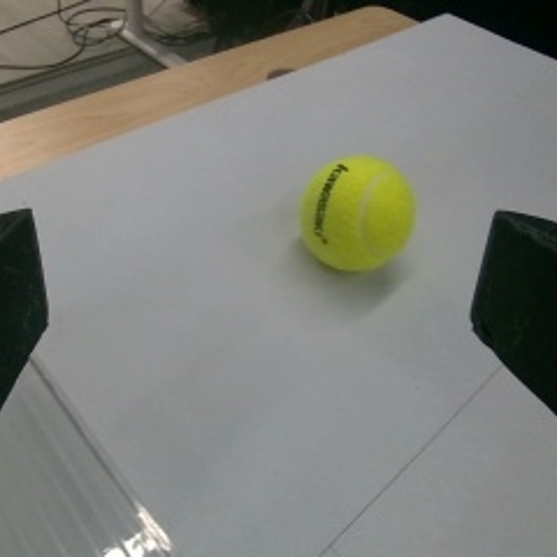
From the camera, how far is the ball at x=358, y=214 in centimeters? 26.5 centimeters
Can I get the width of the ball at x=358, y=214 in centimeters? 6.1 centimeters
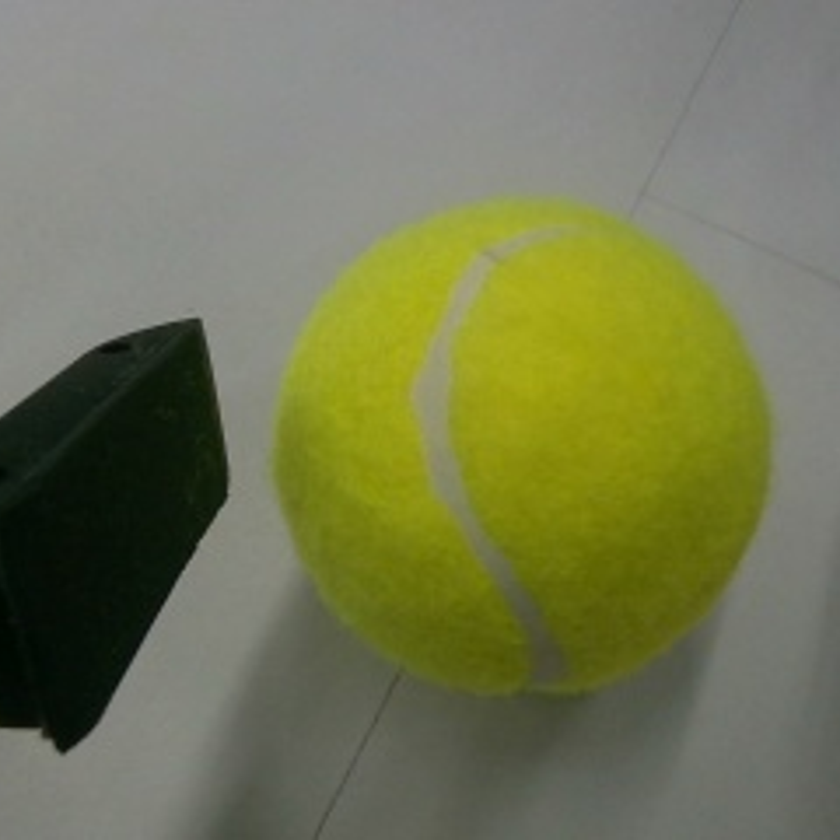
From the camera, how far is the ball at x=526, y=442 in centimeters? 7.5 centimeters
